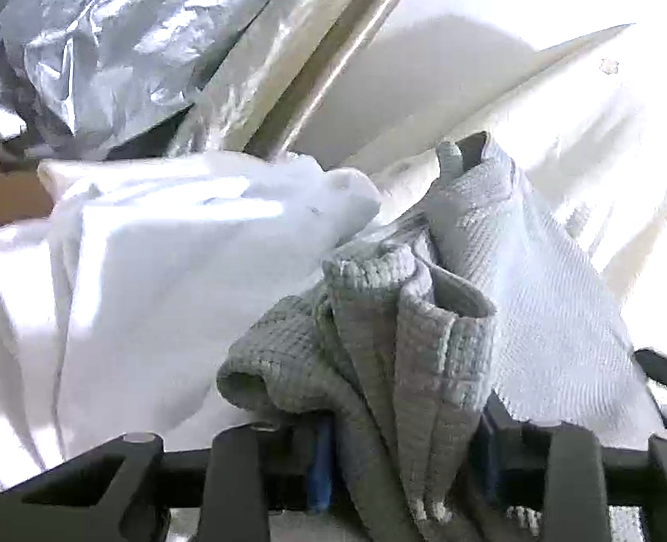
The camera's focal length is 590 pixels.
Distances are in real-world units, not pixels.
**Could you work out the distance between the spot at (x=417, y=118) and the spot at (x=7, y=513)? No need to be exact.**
121 centimetres

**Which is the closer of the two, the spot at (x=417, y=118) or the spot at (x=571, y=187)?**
the spot at (x=571, y=187)

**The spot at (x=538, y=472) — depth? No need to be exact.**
10 centimetres

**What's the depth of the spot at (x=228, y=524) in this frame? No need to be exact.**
8 centimetres

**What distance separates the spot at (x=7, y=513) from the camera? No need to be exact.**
7 centimetres

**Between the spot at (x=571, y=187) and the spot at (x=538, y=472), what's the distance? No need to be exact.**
89 centimetres

